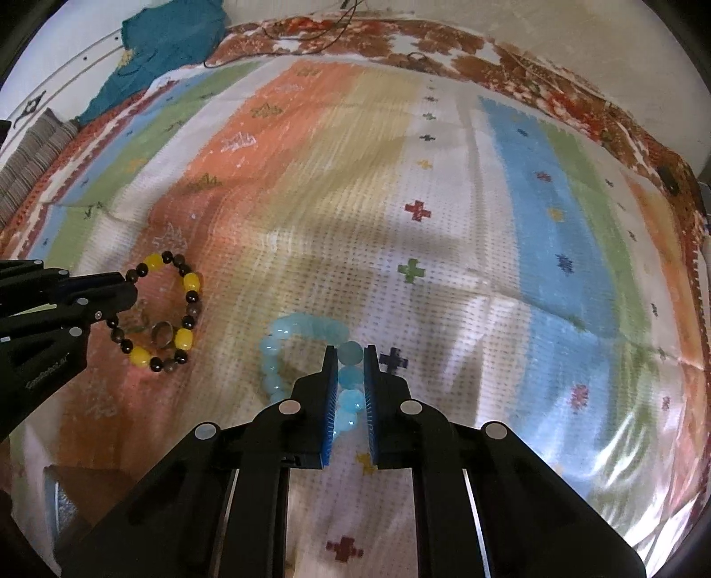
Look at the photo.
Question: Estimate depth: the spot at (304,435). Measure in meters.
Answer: The depth is 0.071 meters.

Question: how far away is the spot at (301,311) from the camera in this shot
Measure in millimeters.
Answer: Maybe 161 millimeters.

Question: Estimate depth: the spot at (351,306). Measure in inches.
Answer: Roughly 6.4 inches from the viewpoint.

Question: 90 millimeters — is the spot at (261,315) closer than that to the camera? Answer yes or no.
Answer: no

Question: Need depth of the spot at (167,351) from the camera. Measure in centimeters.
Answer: Approximately 14.6 centimeters.

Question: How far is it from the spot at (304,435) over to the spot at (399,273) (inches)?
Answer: Around 4.8 inches.

